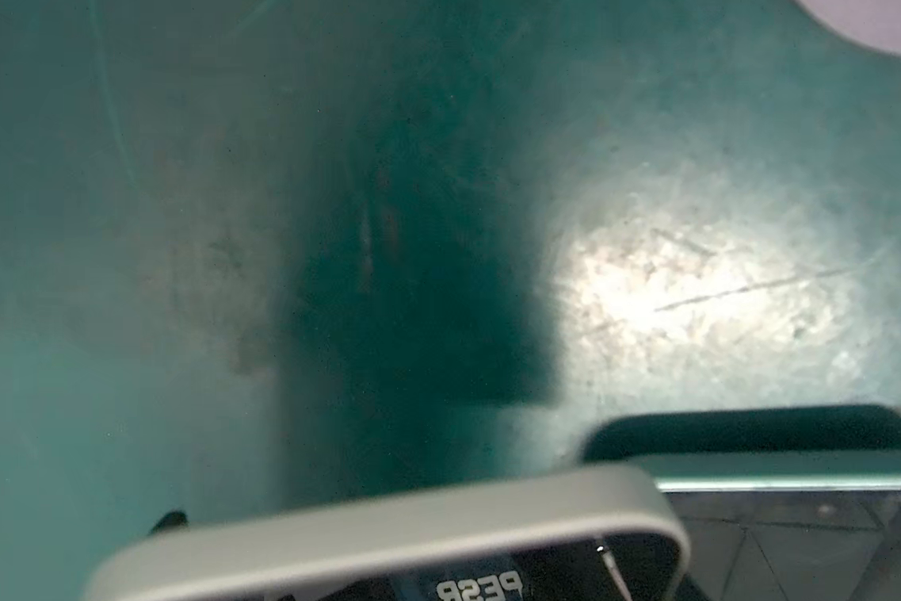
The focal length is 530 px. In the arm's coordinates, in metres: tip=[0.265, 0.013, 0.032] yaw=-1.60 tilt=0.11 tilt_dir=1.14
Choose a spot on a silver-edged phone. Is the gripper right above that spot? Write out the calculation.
Silver-edged phone: pixel (374, 526)
Going straight down, the gripper lands at: (391, 429)
Gap right in the image ~ 0.002 m
Gap up in the image ~ 0.036 m (measured in the arm's xy plane; from this camera angle, the point appears below the landing spot)
Image right, in the arm's axes = (cos(yaw), sin(yaw)) = (cos(-1.60), sin(-1.60)) = (-0.029, -1.000)
Image up, in the arm's axes = (-sin(yaw), cos(yaw)) = (1.000, -0.029)
Move = gap right * image right + gap up * image up = 0.002 * (-0.029, -1.000) + 0.036 * (1.000, -0.029) = (0.036, -0.003) m
New position = tip + move = (0.265, 0.013) + (0.036, -0.003) = (0.301, 0.010) m
Distance to move = sqrt(0.036**2 + (-0.003)**2) = 0.036 m
Lined up (within 0.02 m)? 0.036 >= 0.02, so no
